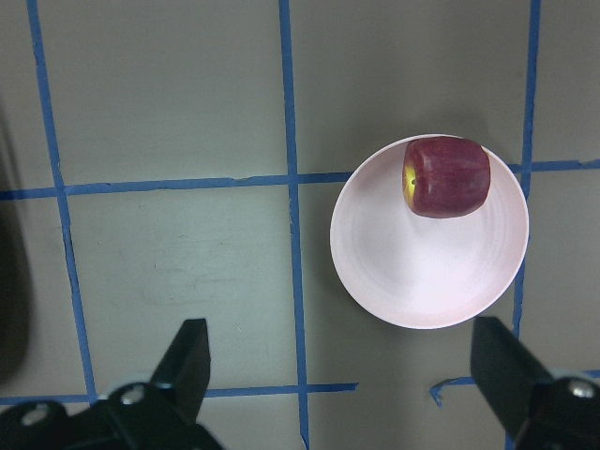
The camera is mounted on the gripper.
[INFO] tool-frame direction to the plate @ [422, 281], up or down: down
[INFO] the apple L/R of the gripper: right
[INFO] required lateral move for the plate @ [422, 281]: right
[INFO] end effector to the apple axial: 23.2 centimeters
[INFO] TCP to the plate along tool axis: 30.1 centimeters
